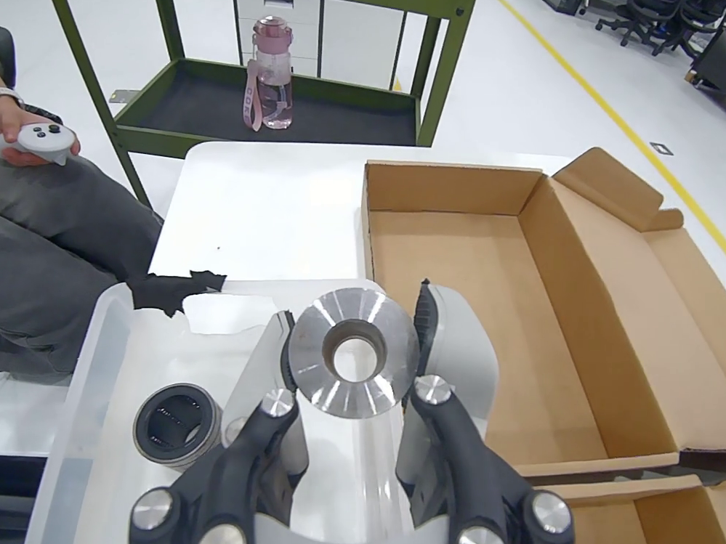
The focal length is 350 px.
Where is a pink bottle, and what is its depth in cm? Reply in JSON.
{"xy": [267, 96], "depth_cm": 79.7}
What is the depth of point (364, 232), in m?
0.365
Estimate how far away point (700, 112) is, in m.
2.333
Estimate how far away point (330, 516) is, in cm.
26.0
